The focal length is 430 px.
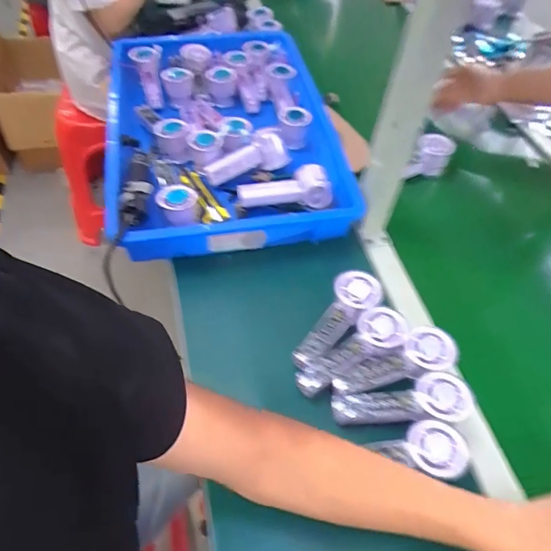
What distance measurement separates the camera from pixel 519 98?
3.023ft

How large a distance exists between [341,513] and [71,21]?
136.2 cm

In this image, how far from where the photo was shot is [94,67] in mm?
1212

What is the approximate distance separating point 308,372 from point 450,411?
0.166 meters

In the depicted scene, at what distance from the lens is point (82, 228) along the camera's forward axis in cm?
185.9

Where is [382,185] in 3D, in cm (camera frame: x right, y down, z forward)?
(16.5, -13.8, 66.4)

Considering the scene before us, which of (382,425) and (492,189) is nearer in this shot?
(382,425)

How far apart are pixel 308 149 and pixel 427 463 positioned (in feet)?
2.004

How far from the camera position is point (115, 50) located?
110.5cm

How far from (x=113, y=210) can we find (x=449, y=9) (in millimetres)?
476

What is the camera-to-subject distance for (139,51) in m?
0.964

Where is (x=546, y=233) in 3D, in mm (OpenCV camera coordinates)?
(580, -90, 923)

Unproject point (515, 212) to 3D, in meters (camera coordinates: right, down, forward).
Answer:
(0.503, -0.131, 0.906)

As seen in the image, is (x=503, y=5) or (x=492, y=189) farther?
(x=503, y=5)

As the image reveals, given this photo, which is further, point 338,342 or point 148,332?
point 338,342

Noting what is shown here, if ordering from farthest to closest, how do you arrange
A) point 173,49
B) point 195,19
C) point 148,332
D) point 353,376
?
point 195,19 > point 173,49 > point 353,376 > point 148,332

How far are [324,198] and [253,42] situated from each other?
57.2 centimetres

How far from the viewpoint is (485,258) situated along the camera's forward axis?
96.3cm

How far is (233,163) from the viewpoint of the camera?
0.757 meters

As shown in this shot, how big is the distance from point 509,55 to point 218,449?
124.4 cm

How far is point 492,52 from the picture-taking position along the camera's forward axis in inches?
44.18

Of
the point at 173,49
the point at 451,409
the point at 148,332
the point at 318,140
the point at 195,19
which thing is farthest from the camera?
the point at 195,19

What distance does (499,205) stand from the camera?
35.11 inches
